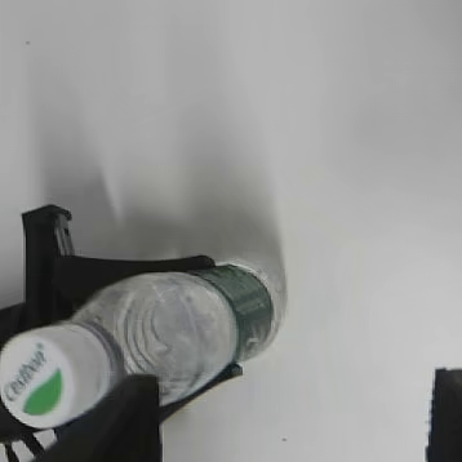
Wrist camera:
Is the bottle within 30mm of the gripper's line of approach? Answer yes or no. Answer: no
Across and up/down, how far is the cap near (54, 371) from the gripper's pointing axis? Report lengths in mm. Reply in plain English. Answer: It's 75mm to the left and 34mm down in the gripper's frame.
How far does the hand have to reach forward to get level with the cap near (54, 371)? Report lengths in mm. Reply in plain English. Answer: The cap near (54, 371) is 74mm ahead.
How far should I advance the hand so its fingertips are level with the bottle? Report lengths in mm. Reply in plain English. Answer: Roughly 131mm ahead of the tips.
